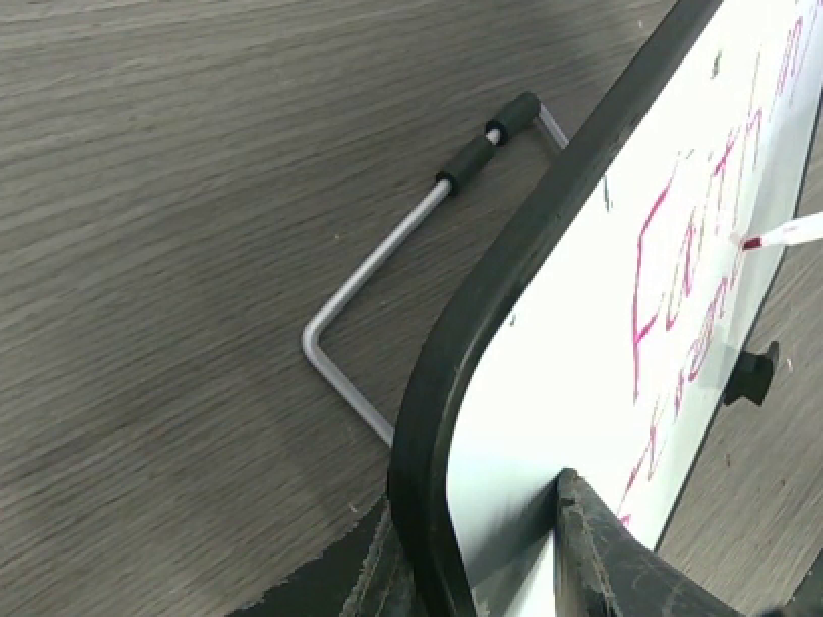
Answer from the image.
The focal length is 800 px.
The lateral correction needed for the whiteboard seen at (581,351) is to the right.
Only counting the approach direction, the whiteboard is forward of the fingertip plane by 1 centimetre.
